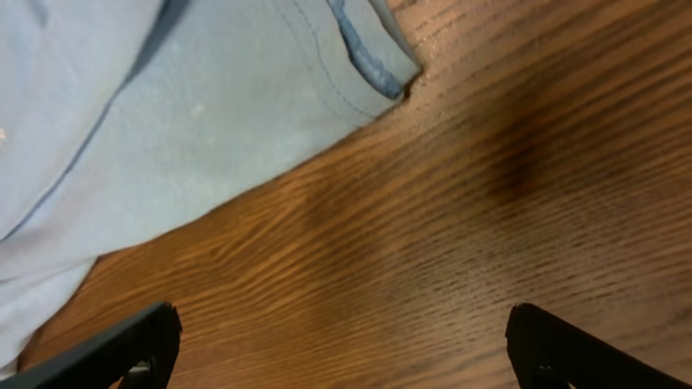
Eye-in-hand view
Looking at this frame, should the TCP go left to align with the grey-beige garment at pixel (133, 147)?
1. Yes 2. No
1
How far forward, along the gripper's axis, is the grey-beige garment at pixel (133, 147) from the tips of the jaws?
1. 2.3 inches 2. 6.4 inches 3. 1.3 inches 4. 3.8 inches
4
